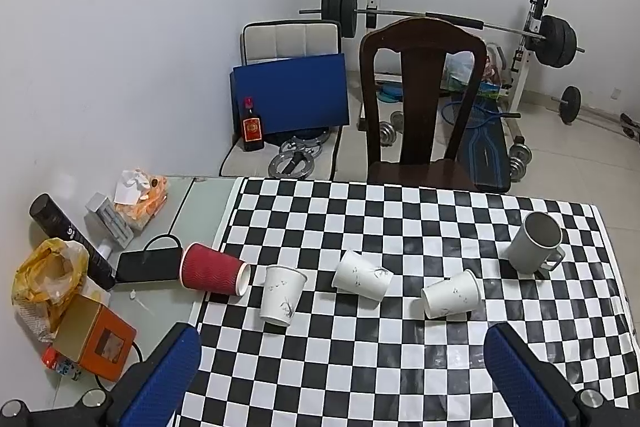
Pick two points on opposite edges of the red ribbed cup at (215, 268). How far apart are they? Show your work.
True size ≈ 7.2 cm
Opposite edges: (211, 292), (219, 252)
Apparent size = √((219 - 211)² + (292 - 252)²) = 41 px
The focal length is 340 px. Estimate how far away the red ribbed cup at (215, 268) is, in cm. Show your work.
Depth = focal length × true size / apparent size = 340 × 7.2 / 41 = 59.7 cm
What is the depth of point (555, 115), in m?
2.26
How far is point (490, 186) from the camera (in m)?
1.63
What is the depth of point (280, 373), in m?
0.52
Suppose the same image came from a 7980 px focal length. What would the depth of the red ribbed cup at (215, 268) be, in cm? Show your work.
Depth = focal length × true size / apparent size = 7980 × 7.2 / 41 = 1401.4 cm
